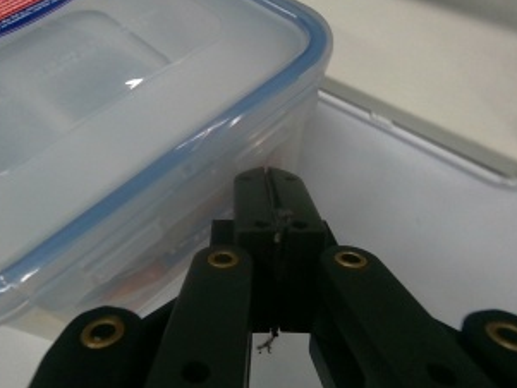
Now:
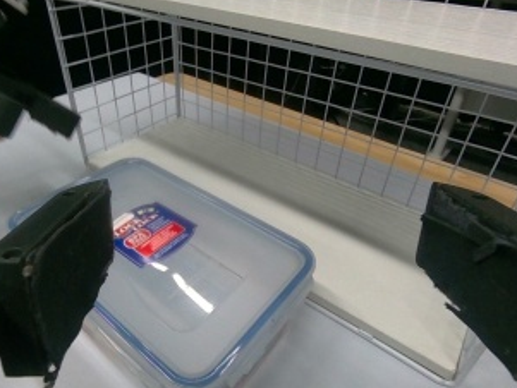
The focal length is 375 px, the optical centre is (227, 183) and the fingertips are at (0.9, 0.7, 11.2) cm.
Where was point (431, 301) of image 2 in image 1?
[505, 62]
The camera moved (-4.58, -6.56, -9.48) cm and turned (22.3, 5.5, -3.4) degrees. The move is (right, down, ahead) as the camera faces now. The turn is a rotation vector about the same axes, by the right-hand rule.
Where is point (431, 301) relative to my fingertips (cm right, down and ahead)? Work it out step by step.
Same point in image 1: (505, 62)
Lens distortion: small
Without the rotation = (505, 62) rotated by (-22.3, -5.5, 3.4) degrees = (446, 229)
Disparity in y = 229 - 301 = -72 px
Pixels from centre = 229 - 183 = 46 px
Depth = (focal length * move down - pixels from centre * move ahead) / disparity = (375 * (-6.56) - 46 * (-9.48)) / (-72) = (-2460 - (-436.08)) / (-72) = -2023.92 / (-72) = 28.1 cm
Right of the camera ~ 15.5 cm
Down from the camera ~ 8.9 cm
Offset = (right, down, depth) - fingertips = (15.5, 8.9, 28.1) - (0.9, 0.7, 11.2) = (14.6, 8.2, 16.9) cm
Between the fingers? no
